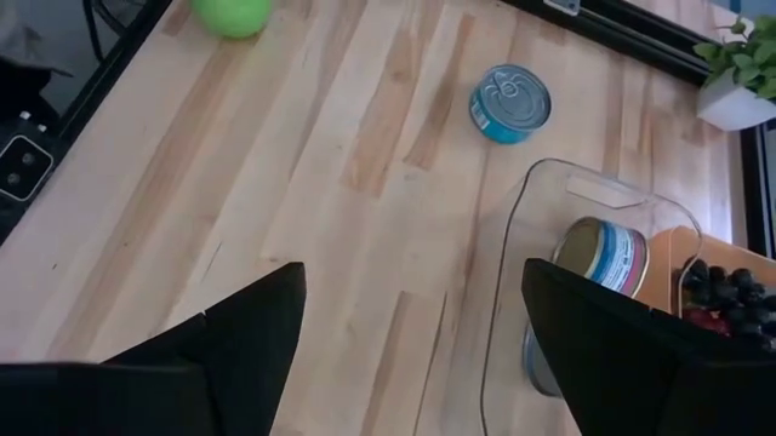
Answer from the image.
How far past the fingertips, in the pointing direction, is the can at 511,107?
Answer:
around 34.6 centimeters
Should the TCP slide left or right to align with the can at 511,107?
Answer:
right
